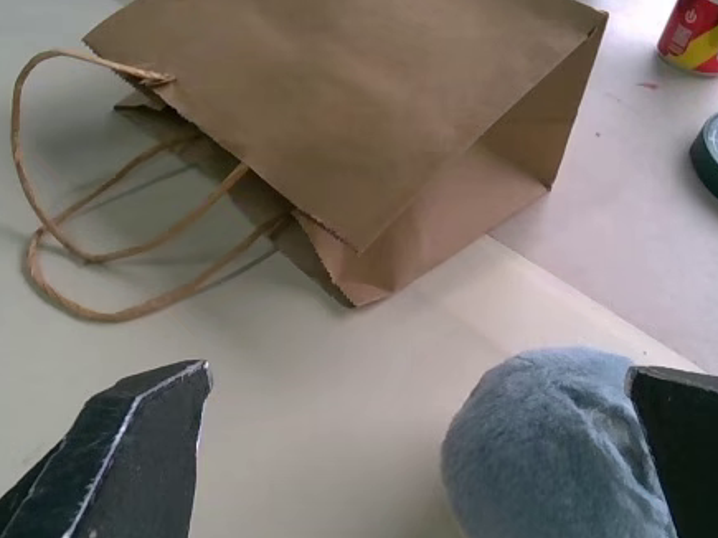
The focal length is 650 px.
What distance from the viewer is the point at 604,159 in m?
0.350

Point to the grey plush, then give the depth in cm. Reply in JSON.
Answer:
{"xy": [562, 476], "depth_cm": 14.9}

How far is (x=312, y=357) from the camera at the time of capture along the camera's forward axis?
0.819 ft

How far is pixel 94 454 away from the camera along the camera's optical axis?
0.219 ft

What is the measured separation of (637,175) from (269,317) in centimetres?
21.1

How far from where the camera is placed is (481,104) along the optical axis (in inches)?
10.08

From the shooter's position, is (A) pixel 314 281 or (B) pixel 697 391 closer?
(B) pixel 697 391

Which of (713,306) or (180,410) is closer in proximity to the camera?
(180,410)

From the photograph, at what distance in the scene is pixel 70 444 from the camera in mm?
69

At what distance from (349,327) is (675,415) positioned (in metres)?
0.178

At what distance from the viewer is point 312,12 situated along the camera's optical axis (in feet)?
0.981

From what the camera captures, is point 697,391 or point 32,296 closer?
point 697,391

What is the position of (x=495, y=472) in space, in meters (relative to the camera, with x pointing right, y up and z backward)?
(0.034, -0.051, -0.158)

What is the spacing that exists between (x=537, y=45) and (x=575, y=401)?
0.168 metres

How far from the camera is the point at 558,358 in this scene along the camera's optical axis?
6.60 inches

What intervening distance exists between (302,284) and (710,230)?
0.202 m

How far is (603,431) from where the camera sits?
0.152 m

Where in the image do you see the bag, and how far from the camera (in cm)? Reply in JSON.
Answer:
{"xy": [362, 63], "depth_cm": 27.3}

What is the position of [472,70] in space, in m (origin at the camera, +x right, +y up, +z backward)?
(0.046, 0.080, -0.267)
